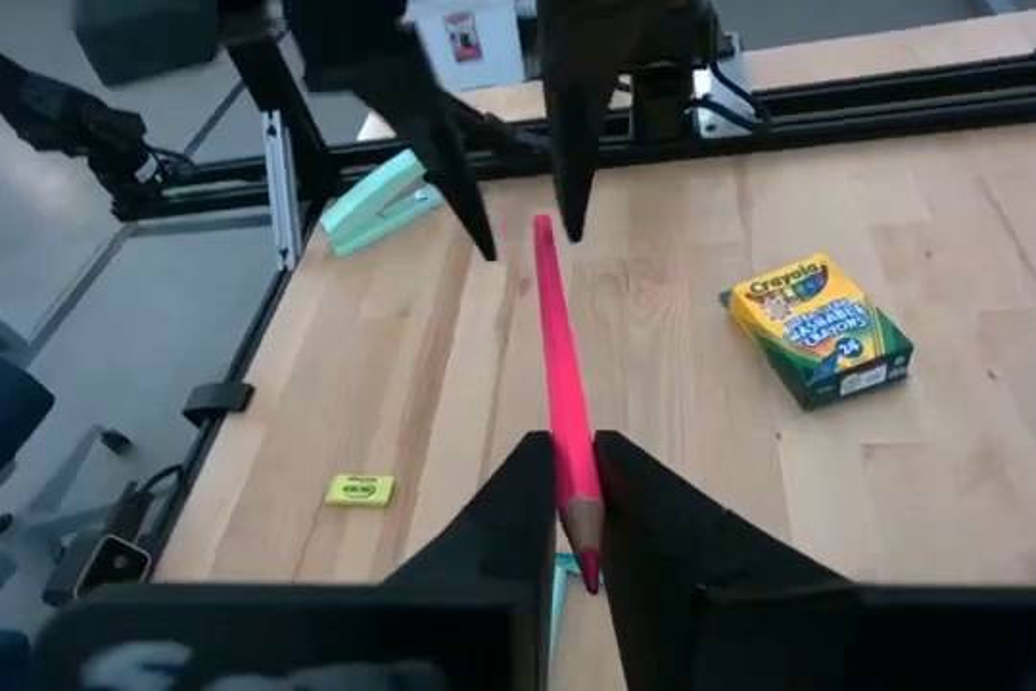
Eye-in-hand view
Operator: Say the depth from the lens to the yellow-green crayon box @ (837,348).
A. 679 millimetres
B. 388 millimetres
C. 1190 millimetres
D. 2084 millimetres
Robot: B.
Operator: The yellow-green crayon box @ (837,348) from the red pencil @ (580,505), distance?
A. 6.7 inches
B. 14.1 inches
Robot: B.
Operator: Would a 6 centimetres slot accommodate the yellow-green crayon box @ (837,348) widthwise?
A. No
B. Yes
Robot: A.
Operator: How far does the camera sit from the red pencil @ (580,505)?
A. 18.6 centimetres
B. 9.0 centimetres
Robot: B.
